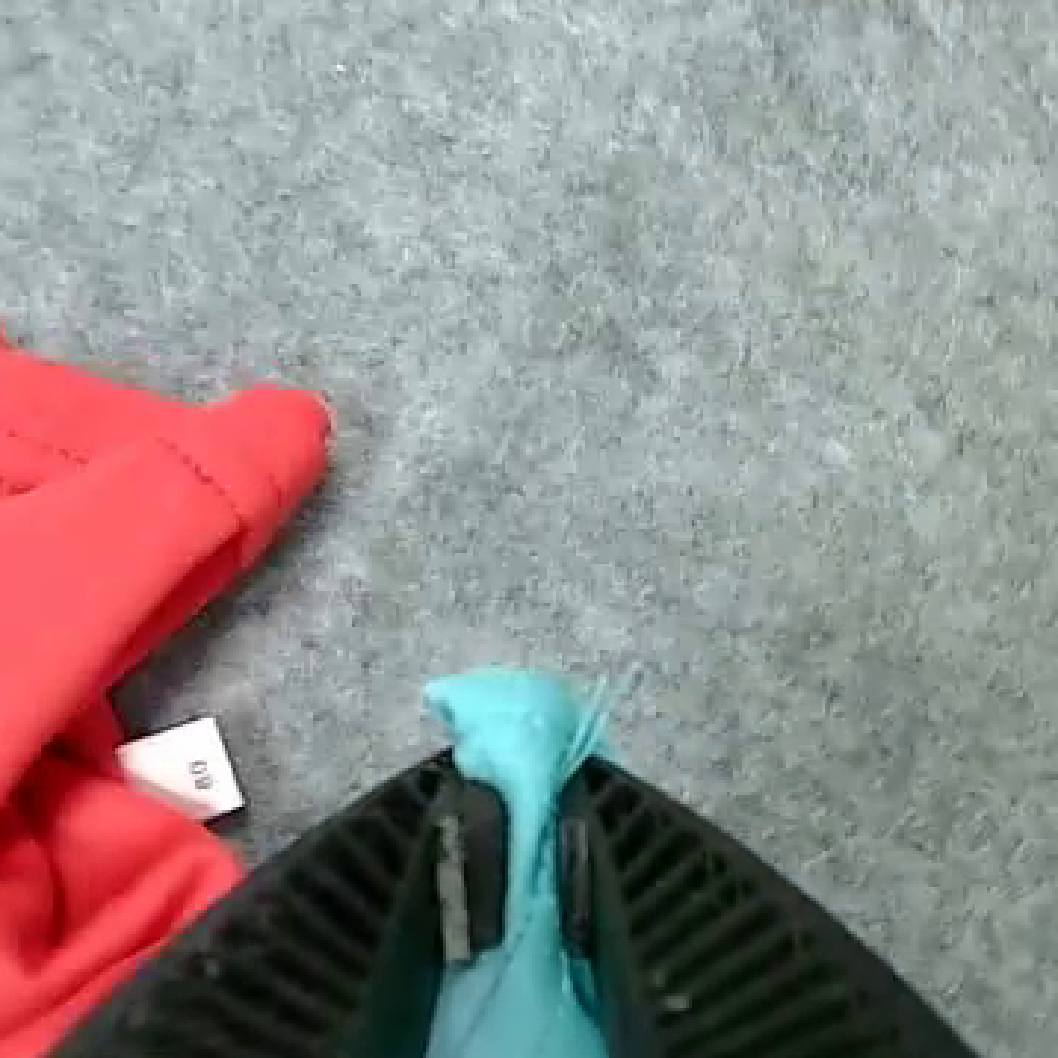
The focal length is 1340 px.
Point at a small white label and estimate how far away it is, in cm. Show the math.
Pixel: (178, 763)
Opposite edges: (143, 788), (227, 760)
Apparent size = √((227 − 143)² + (788 − 760)²) = 89 px
Real size ≈ 1.2 cm
Distance = focal length × real size / apparent size = 1340 × 1.2 / 89 = 18.1 cm
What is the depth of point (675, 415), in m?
0.216
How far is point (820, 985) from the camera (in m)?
0.094
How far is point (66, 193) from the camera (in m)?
0.203
